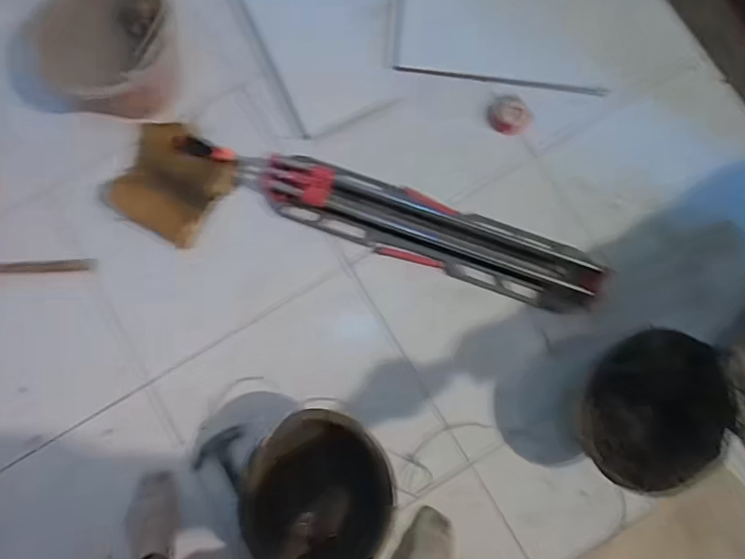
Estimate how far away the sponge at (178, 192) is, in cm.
110.8
